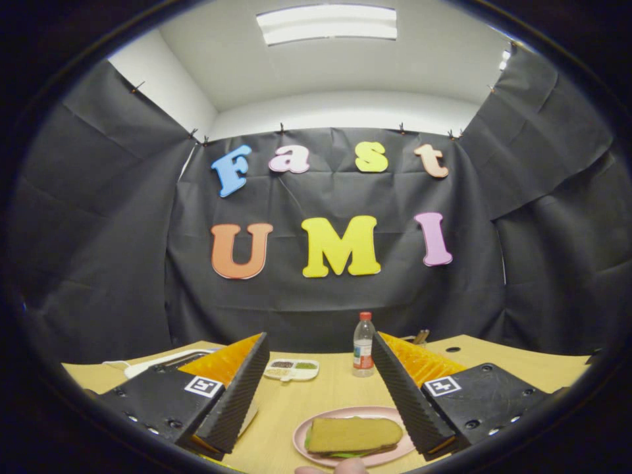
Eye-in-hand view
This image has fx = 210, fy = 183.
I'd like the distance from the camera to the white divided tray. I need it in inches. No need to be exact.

20in.

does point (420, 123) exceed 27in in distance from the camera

Yes.

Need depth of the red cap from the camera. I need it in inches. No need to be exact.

20in.

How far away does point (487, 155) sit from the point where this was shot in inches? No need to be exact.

33in.

